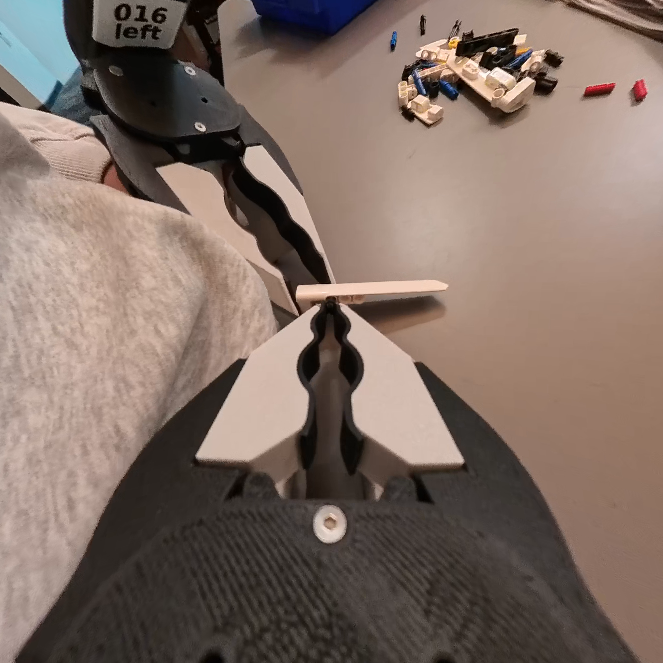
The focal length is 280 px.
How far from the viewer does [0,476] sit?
2.77 inches

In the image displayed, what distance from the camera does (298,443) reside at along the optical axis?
6.9 cm

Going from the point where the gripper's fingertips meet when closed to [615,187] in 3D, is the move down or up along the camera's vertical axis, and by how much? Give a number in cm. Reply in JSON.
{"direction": "up", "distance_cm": 7.0}

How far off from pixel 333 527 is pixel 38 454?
83 mm

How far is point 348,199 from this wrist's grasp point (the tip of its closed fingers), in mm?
113

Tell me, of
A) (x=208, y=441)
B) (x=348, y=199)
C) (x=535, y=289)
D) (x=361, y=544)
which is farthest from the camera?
(x=348, y=199)

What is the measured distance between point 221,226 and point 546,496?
0.644ft

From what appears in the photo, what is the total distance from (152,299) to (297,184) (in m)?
0.12

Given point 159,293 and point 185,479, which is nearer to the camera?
point 185,479

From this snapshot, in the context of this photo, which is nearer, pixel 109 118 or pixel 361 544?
pixel 361 544

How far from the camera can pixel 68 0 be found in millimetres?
129

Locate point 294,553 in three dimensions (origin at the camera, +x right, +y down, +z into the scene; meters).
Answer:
(-0.006, 0.037, 0.046)

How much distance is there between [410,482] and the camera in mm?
60

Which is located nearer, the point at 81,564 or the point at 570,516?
the point at 81,564

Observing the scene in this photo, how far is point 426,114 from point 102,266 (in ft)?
0.84

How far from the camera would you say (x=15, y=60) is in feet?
8.63

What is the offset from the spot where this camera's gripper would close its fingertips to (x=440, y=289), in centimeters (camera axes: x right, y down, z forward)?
(6.1, -0.9, 0.4)

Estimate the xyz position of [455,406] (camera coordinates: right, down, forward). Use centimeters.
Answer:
(3.5, 2.1, 7.8)

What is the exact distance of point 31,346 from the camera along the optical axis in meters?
0.09

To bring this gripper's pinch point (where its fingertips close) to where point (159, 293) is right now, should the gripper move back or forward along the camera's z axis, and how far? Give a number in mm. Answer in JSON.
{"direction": "back", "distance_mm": 43}

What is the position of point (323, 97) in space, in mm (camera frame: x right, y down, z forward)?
(-8, -239, 284)

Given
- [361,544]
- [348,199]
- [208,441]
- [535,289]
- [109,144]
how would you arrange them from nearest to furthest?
[361,544]
[208,441]
[109,144]
[535,289]
[348,199]

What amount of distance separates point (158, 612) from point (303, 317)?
0.302 feet

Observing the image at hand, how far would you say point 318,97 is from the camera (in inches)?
11.31

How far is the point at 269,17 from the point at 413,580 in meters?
0.60

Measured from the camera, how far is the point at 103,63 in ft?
0.45

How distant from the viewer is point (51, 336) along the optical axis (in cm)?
9.1
